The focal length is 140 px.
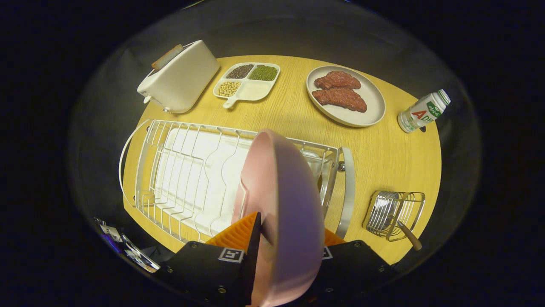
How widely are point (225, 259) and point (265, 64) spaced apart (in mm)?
457

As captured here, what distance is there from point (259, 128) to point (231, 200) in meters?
0.177

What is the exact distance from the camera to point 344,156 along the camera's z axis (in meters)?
0.151

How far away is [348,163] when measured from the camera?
142 mm

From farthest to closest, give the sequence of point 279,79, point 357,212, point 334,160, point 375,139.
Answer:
point 279,79 > point 375,139 > point 357,212 > point 334,160

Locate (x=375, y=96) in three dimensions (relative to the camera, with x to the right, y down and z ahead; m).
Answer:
(0.263, -0.192, 0.265)

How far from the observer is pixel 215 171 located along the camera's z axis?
0.260 meters

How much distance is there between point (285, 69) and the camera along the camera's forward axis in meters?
0.322

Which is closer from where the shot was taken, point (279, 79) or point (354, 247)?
point (354, 247)

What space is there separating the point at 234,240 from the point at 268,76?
37.9 cm

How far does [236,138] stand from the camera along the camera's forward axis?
0.880 feet

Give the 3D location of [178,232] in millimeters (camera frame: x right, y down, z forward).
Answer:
(-258, 222, 248)

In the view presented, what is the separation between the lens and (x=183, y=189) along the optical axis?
26.1cm

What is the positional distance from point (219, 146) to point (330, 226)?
29.3 centimetres

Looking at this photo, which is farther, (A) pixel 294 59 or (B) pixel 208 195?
(A) pixel 294 59

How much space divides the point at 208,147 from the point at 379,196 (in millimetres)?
369

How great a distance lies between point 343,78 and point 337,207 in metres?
0.360

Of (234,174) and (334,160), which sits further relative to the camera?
(234,174)

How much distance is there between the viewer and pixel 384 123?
0.265 meters

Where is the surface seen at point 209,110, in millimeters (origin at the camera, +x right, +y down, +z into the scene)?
(-174, -145, 311)

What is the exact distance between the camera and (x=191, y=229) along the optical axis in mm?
248

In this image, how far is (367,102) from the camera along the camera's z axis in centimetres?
27.1

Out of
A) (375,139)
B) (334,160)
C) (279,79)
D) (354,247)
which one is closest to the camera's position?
(354,247)
